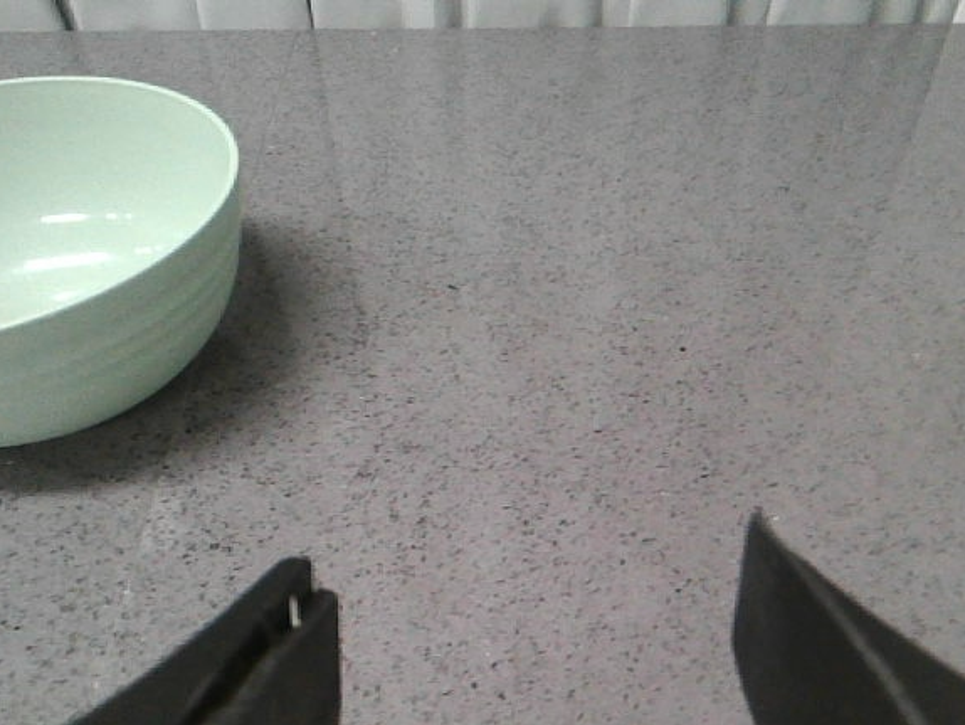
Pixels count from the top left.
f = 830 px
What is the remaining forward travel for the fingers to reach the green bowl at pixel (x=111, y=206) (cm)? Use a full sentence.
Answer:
Measured along the approach axis, the fingertips are short of the green bowl by 32.5 centimetres.
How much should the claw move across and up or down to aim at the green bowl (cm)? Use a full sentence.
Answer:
Pointing the fingers straight at the green bowl calls for a shift of 20.9 centimetres left and 0.7 centimetres up.
